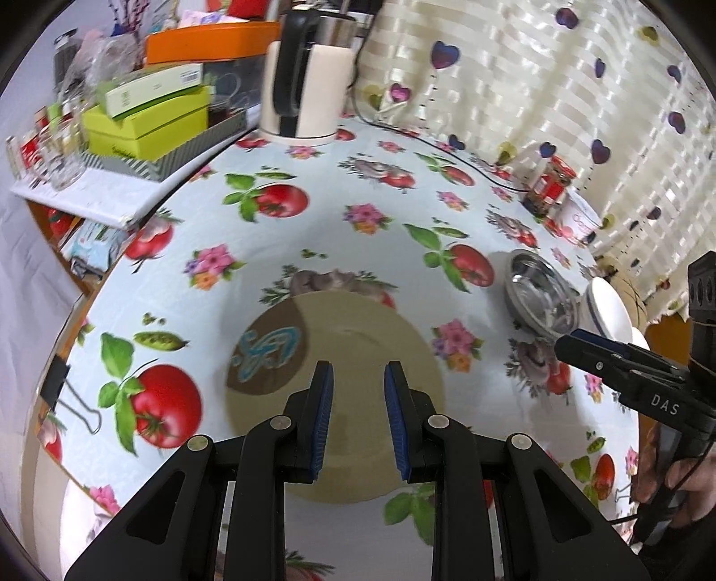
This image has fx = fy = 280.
Report the depth difference of the surface at (215, 297) with respect to the surface at (475, 451). (in millimetres) A rough figure will do.
=> 156
quick q: the surface at (217, 118) farther from cam than the surface at (246, 280)? (yes/no)
=> yes
I'm wondering how far the surface at (215, 297) is from the surface at (155, 381). (in millimetres) A rough figure will do.
=> 90
What's the z-distance of the surface at (155, 381) from the camera, in millimetres? A rough figure will do.
=> 166
As seen in the photo, which lies farther from the camera: the surface at (171, 157) or the surface at (253, 385)?
=> surface at (171, 157)
What's the straight distance from the surface at (171, 157) over to the surface at (217, 118), in millimetres? A rough figure will do.
=> 156
Calculate the distance from the surface at (475, 451) to the surface at (246, 280). (in millimetres) A rough figure will do.
=> 225
